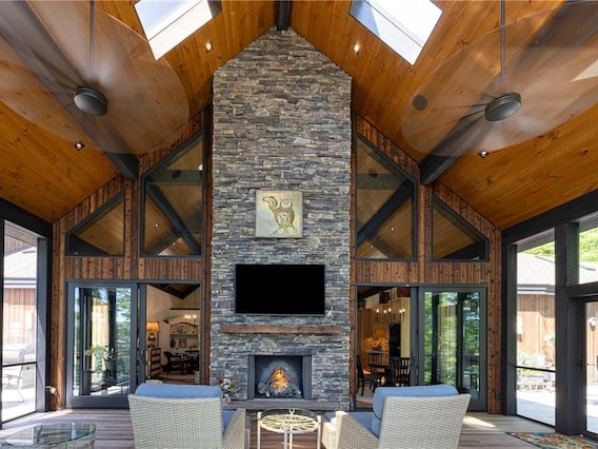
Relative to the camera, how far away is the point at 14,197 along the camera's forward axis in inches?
314

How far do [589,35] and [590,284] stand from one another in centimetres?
428

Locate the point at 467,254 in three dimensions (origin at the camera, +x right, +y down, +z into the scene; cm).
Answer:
(280, 50, 975)

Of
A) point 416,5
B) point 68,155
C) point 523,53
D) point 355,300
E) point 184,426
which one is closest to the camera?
point 523,53

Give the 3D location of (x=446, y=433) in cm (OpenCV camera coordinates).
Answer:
(124, 175, 492)

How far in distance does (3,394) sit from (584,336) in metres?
7.73

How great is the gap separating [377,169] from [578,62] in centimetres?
632

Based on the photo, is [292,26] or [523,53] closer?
[523,53]

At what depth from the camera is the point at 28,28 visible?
4.54m

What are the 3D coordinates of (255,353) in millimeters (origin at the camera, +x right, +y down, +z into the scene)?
(-653, 1928, 8817)

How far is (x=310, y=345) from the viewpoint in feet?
29.0

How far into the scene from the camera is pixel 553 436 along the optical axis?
24.2ft

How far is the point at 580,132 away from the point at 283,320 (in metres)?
4.82

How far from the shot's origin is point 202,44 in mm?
8017

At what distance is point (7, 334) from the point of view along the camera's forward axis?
26.9 feet

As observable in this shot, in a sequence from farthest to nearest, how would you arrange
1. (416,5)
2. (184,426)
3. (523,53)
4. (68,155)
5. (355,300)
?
1. (355,300)
2. (68,155)
3. (416,5)
4. (184,426)
5. (523,53)

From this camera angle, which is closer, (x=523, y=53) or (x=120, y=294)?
(x=523, y=53)

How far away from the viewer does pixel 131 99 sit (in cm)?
402

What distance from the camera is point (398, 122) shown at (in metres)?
8.95

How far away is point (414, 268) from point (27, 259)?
6067 mm

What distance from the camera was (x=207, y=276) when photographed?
954cm

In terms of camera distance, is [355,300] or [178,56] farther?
[355,300]

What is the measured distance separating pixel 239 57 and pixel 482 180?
4155mm
